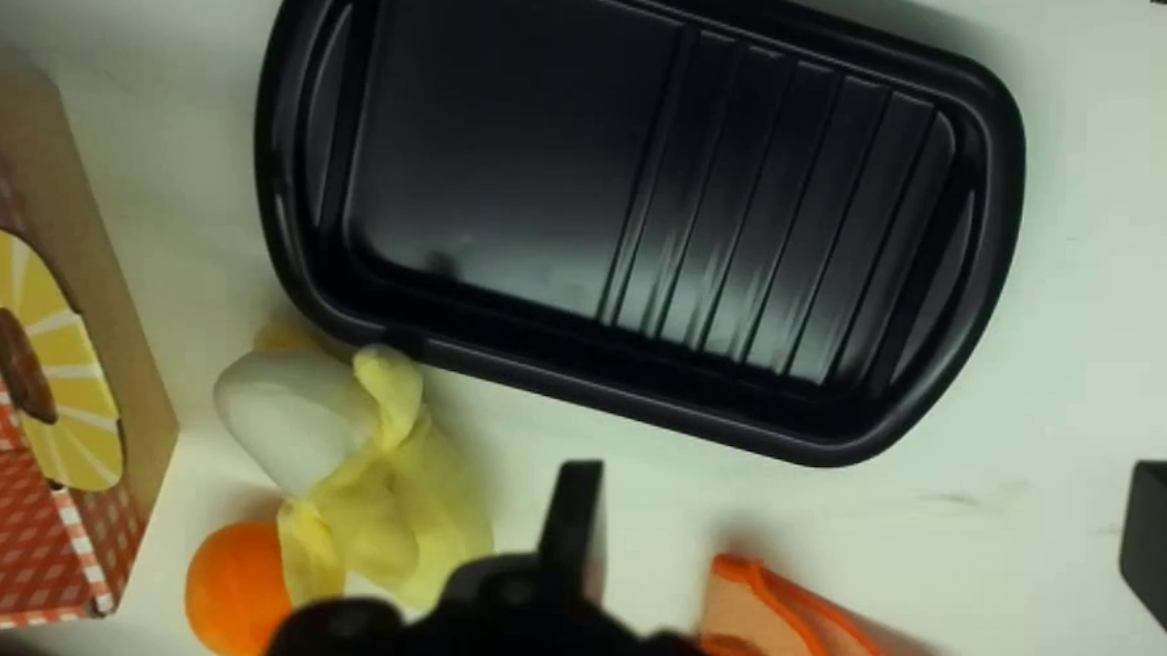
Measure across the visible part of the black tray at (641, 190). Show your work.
True span ≈ 26.0 cm
Opposite edges: (262, 80), (1000, 285)
Span in pixels = √((1000 - 262)² + (285 - 80)²) = 766 px
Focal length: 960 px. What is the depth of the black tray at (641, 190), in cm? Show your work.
Distance from the camera = focal length × true span / span in pixels = 960 × 26.0 / 766 = 32.6 cm
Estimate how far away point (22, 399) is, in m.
0.279
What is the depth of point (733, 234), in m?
0.350
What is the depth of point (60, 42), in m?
0.331
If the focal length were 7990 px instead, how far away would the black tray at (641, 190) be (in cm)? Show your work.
Distance from the camera = focal length × true span / span in pixels = 7990 × 26.0 / 766 = 271.2 cm
